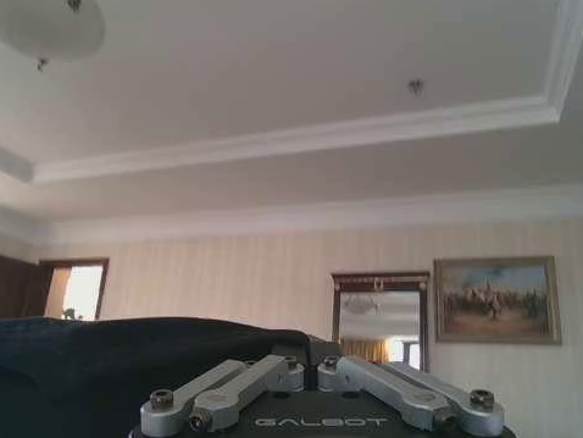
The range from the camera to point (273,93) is 108.0 in.
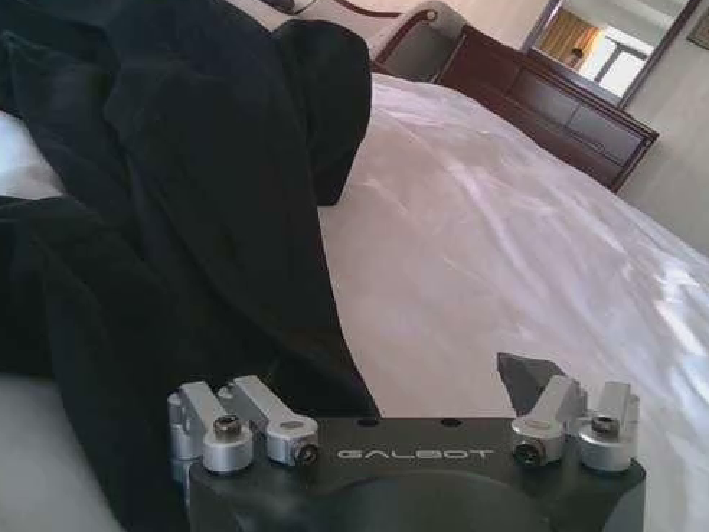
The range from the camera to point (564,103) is 110.3 in.
